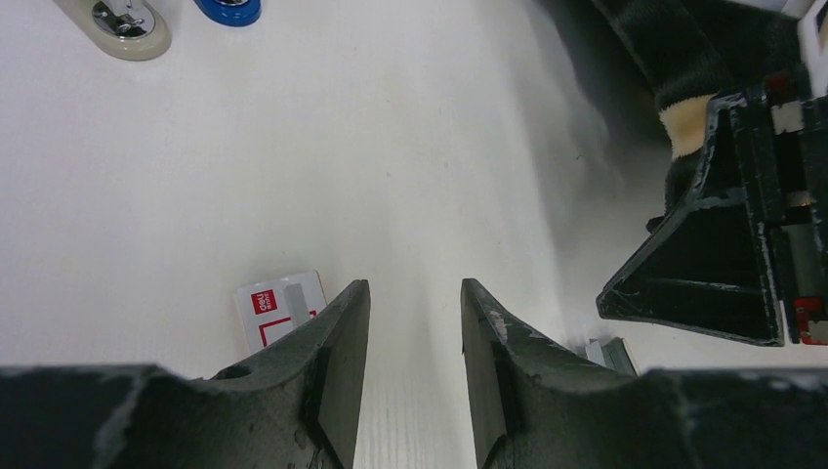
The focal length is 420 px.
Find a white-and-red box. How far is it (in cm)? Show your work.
Pixel: (283, 302)
Opposite edges: (243, 321), (324, 299)
Apparent size = sqrt((324 - 243)**2 + (321 - 299)**2) = 84 px
Real size ~ 3.8 cm
Depth = focal length * real size / apparent size = 420 * 3.8 / 84 = 19.0 cm
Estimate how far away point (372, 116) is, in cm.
27.6
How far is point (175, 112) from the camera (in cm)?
22.7
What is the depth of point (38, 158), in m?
0.19
